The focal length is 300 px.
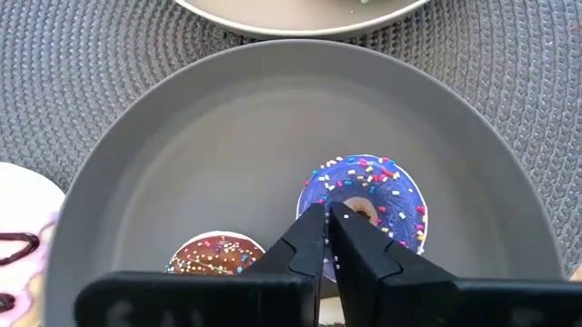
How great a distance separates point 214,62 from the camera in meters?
0.125

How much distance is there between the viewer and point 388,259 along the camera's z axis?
0.064m

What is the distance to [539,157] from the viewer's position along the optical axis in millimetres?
128

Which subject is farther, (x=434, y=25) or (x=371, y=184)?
(x=434, y=25)

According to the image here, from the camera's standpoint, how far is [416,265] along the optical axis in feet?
0.202

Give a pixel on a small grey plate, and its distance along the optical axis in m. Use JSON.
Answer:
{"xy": [136, 182], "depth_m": 0.135}

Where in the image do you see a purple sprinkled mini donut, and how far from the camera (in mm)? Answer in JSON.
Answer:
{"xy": [382, 196], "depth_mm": 107}

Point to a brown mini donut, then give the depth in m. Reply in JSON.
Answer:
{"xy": [214, 254], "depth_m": 0.115}

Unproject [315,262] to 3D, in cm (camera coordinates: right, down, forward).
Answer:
(0.5, 2.1, 6.3)

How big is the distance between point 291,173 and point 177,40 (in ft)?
0.304

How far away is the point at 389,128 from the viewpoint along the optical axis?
0.435 feet

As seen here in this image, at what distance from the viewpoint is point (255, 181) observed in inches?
5.33

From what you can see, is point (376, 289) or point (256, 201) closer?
point (376, 289)

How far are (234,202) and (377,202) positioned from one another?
6.4cm

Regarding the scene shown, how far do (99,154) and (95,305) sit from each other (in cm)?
10.9

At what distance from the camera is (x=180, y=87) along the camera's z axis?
0.128 meters

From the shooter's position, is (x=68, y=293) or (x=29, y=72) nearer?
(x=68, y=293)

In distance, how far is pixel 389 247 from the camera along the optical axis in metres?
0.070

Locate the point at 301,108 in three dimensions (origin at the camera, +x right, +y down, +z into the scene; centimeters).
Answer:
(0.4, -2.7, 13.7)

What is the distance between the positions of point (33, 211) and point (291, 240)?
116 millimetres
